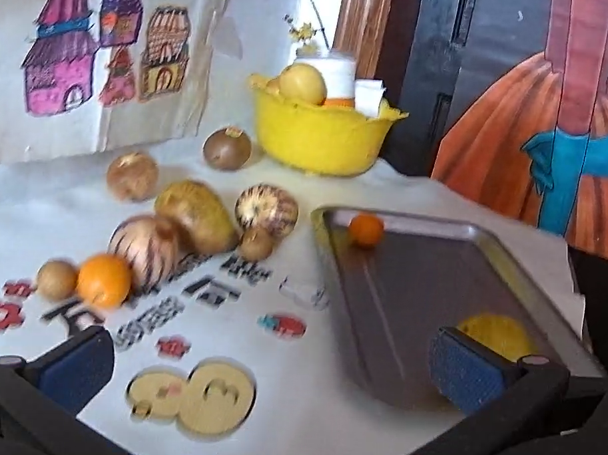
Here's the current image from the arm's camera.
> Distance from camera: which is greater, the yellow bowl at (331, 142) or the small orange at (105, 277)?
The yellow bowl.
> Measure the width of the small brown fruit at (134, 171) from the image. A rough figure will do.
48 millimetres.
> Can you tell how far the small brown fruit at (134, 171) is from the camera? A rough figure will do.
436 millimetres.
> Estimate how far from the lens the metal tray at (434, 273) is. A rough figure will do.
428 millimetres.
